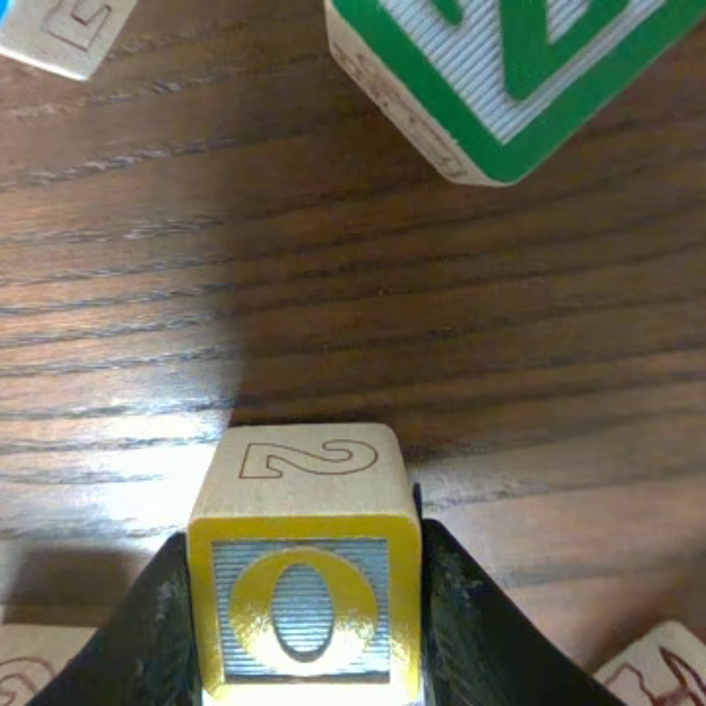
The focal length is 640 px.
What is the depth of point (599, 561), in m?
0.114
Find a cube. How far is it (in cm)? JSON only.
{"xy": [304, 522], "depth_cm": 8.0}
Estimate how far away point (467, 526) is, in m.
0.113
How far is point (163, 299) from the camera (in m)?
0.106
